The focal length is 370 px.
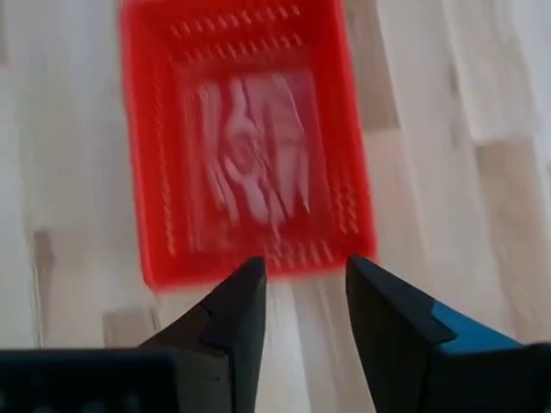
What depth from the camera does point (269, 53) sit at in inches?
10.10

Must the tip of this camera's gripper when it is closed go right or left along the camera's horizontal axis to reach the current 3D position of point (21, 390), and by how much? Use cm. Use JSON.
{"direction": "left", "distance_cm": 3.4}

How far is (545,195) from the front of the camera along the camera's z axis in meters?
0.242

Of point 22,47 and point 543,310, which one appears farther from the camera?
point 22,47

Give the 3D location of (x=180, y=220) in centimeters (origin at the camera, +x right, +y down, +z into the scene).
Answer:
(-6.3, 0.9, 24.5)

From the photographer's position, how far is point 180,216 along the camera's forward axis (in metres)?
0.246

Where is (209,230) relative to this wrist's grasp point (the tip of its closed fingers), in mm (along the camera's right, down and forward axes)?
(-54, -3, 142)

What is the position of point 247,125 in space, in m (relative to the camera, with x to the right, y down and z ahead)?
(-0.019, -0.056, 0.256)

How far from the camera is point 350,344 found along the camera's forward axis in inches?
9.48

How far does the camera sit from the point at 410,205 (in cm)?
24.6

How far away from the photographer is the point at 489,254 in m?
0.241

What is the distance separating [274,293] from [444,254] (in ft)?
0.373

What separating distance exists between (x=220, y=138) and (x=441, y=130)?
14.8 cm

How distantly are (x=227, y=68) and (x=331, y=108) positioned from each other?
0.078m

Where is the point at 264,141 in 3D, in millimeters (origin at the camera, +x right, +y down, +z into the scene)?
(-7, -44, 254)

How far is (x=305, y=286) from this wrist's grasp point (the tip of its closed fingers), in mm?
141

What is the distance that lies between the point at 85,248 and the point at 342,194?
17.9 centimetres

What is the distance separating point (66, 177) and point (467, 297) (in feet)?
0.932

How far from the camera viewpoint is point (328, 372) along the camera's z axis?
0.788 ft

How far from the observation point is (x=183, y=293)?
250 mm

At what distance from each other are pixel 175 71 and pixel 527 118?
239 millimetres

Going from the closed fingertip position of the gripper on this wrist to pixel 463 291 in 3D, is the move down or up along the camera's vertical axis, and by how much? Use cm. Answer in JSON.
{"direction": "down", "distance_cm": 3.6}

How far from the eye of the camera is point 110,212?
256 millimetres
